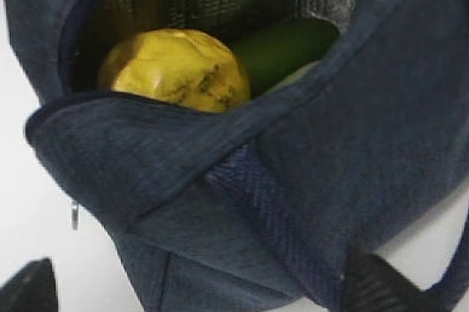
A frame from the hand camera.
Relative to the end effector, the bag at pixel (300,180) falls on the right.
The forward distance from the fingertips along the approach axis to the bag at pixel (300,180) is 7.3 cm.
